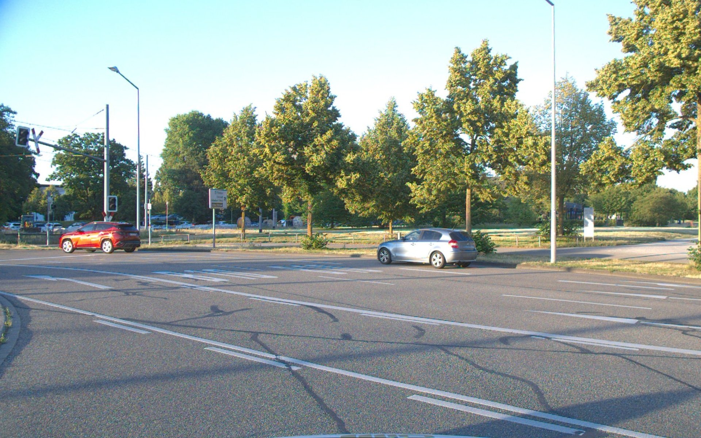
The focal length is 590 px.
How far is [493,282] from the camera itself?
16.1 meters

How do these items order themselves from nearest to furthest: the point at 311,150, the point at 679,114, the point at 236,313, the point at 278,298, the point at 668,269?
the point at 236,313
the point at 278,298
the point at 668,269
the point at 679,114
the point at 311,150

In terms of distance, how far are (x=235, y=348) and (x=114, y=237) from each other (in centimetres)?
2638

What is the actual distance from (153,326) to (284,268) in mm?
12200

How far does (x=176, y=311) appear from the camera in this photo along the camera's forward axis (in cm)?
1020

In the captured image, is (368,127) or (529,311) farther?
(368,127)

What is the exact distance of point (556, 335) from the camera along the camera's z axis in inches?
329

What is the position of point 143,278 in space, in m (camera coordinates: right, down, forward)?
(-5.85, 1.65, 16.23)

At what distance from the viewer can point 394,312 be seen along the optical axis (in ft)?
33.6

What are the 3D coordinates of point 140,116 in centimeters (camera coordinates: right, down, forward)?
(-1357, -593, 3706)

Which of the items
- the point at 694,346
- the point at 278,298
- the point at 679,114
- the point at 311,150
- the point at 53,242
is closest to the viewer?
the point at 694,346

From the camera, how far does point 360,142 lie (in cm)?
3925

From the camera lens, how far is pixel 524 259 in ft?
78.3

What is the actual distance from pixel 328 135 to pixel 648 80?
55.1 feet

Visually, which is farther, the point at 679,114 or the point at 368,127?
the point at 368,127

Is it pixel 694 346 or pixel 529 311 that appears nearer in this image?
pixel 694 346

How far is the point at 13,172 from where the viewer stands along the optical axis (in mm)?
56134

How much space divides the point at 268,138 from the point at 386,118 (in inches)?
439

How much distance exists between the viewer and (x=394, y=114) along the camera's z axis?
40.3m

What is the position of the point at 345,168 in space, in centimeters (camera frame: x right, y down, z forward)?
(-60, -245, 3242)

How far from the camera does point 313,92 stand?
33.2 metres

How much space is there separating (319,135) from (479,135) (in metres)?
10.4

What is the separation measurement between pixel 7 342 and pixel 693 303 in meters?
12.2
